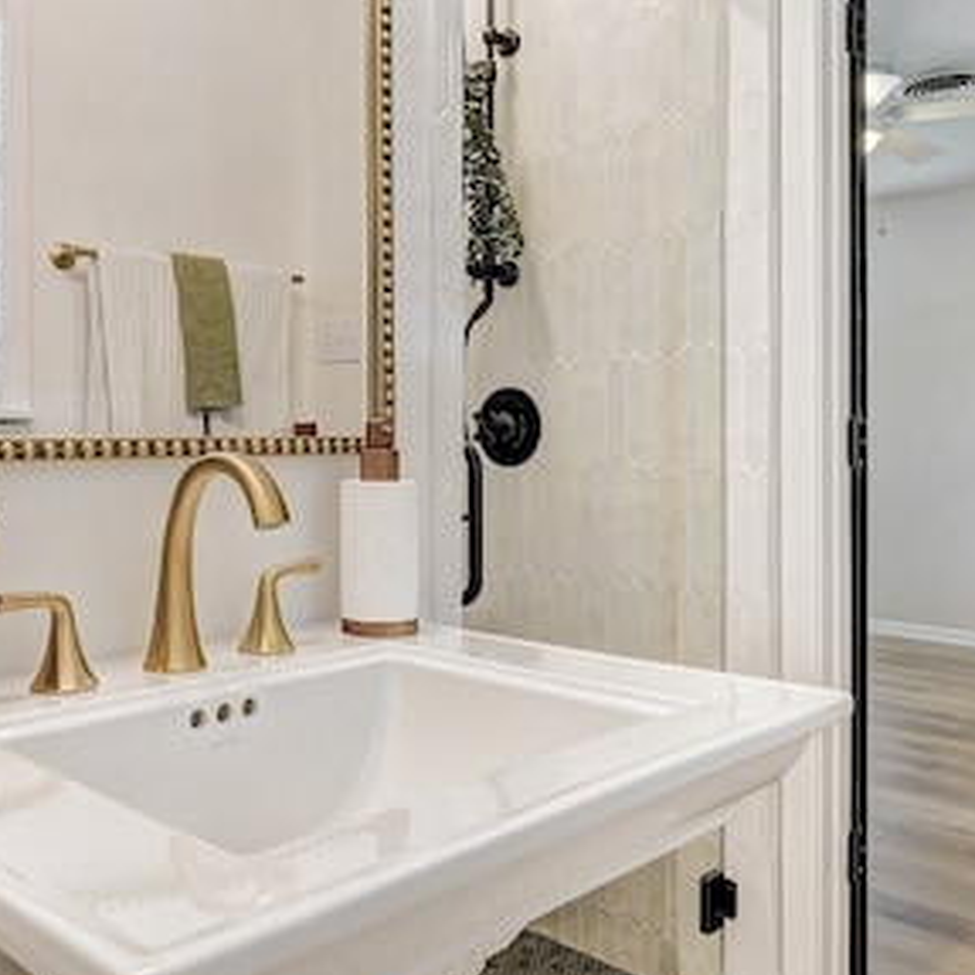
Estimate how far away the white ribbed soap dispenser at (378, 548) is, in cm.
127.5
